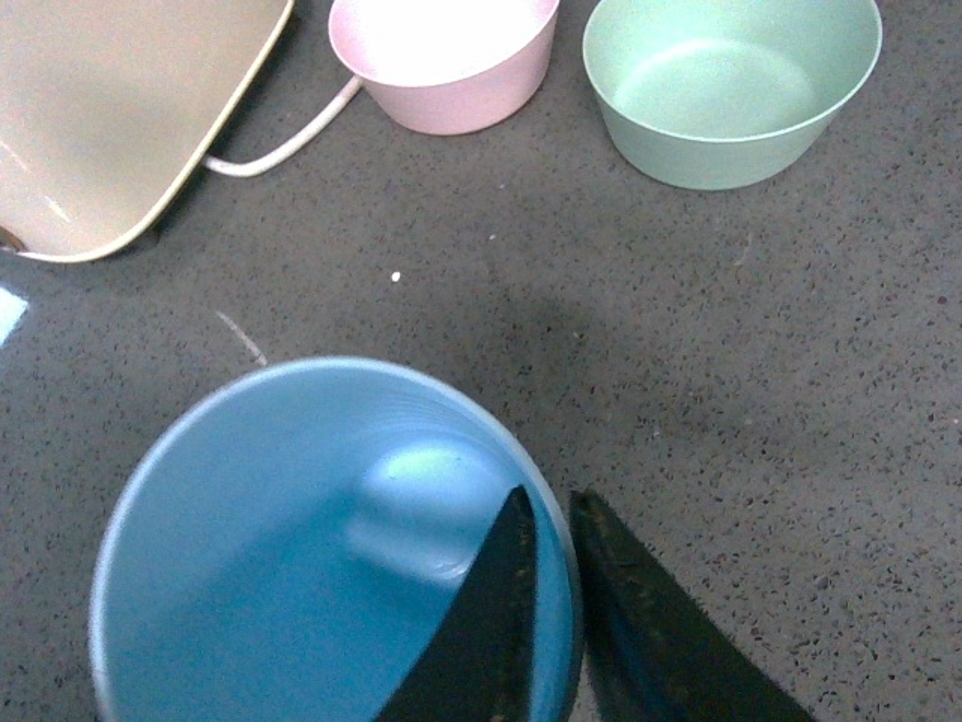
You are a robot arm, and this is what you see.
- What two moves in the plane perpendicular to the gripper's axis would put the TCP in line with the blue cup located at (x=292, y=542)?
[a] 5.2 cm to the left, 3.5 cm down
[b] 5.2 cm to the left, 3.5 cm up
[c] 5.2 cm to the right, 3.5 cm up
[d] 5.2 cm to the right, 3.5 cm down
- a
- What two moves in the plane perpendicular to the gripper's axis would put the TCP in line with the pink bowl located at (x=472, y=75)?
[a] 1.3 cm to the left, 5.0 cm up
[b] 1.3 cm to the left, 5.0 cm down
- a
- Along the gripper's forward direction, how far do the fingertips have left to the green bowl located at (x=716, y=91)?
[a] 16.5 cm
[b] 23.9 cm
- b
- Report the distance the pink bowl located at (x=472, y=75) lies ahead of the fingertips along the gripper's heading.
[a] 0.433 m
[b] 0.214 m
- b
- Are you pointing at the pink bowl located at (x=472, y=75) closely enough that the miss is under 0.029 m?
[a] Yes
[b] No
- b
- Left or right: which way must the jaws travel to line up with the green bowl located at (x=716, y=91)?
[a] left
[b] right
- b
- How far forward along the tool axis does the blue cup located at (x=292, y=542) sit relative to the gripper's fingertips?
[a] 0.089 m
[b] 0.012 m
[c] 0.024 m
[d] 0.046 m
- c
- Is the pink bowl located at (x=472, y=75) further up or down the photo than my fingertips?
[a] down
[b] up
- b
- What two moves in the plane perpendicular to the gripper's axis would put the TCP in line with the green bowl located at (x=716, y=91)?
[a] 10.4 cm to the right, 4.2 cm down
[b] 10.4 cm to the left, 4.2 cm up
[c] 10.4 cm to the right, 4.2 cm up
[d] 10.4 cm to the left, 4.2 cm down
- c
